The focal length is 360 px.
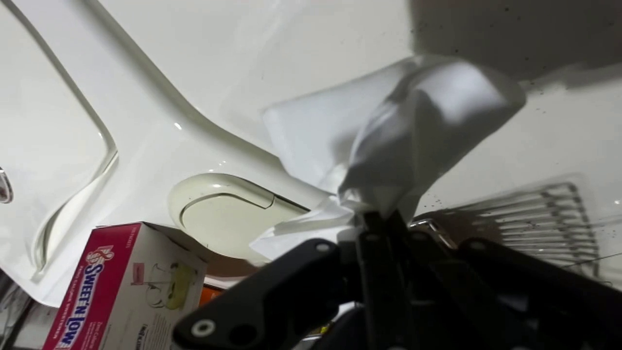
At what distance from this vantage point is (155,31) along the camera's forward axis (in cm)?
21.7

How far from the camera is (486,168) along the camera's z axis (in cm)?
26.8

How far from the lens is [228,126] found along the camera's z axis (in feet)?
0.81

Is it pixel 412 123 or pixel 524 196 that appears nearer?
pixel 412 123

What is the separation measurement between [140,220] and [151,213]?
0.086 ft

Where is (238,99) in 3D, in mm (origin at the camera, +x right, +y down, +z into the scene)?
(-48, -50, 228)

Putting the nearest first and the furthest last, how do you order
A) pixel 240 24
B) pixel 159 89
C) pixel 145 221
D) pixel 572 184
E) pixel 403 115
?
pixel 403 115 < pixel 240 24 < pixel 159 89 < pixel 572 184 < pixel 145 221

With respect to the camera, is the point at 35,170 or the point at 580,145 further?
the point at 35,170

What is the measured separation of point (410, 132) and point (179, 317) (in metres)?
0.36

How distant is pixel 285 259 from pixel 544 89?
18.6 centimetres

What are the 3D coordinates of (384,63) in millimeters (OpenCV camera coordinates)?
(39, -63, 198)

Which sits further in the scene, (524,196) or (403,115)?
(524,196)

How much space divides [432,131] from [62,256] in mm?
565

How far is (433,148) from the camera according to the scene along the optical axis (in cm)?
14.0

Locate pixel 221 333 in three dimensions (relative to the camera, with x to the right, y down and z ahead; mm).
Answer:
(-22, 37, 84)

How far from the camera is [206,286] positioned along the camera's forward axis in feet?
1.75

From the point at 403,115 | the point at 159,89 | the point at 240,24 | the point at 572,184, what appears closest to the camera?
the point at 403,115

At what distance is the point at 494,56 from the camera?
0.622 feet

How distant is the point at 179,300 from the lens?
1.308ft

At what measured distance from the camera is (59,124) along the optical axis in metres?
0.31

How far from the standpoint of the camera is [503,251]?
0.384 ft

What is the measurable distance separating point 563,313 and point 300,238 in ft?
0.37

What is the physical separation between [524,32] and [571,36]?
24 mm
